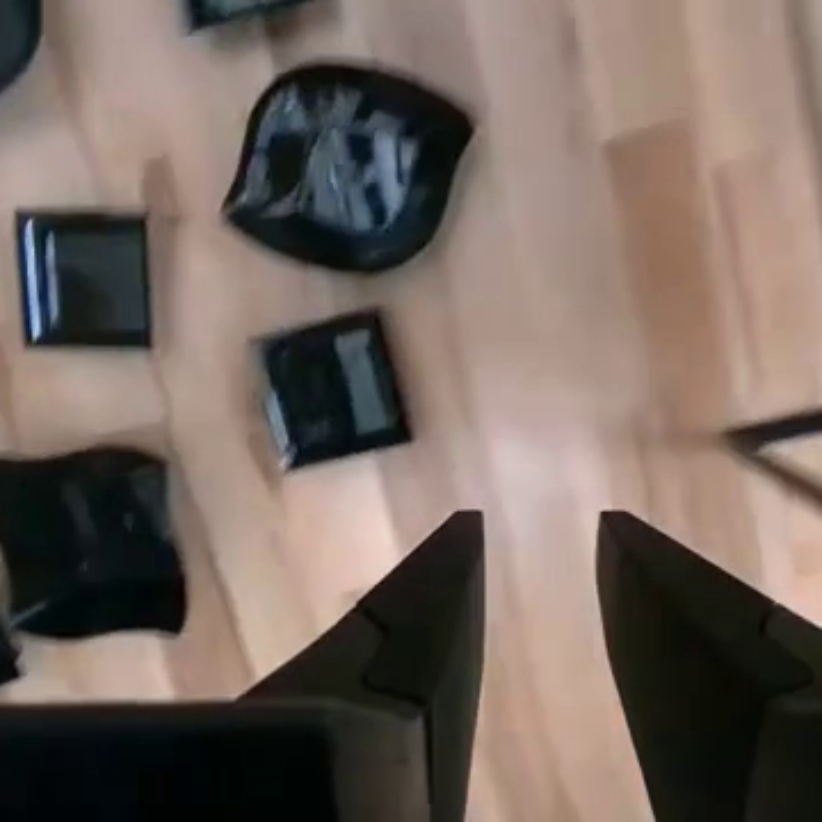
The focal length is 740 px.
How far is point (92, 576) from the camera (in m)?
0.334
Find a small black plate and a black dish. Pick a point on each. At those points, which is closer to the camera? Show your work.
Small black plate: pixel (83, 250), depth: about 33.4 cm
Black dish: pixel (345, 124), depth: about 29.9 cm
Compare the depths: 29.9 < 33.4
Answer: black dish
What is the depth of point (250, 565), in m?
0.362
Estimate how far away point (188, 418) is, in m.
0.351
